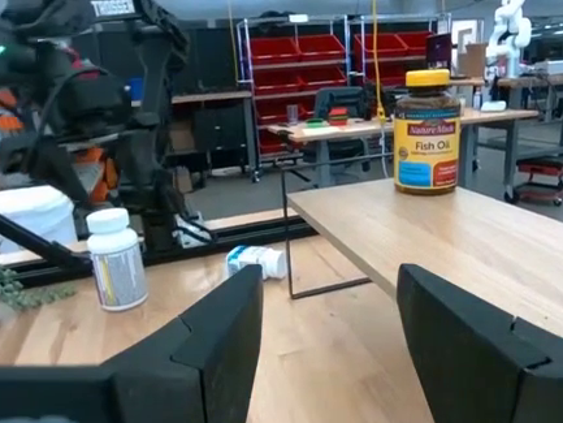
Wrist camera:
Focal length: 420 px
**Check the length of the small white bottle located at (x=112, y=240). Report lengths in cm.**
13.8

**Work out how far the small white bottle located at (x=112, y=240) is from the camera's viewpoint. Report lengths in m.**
0.537

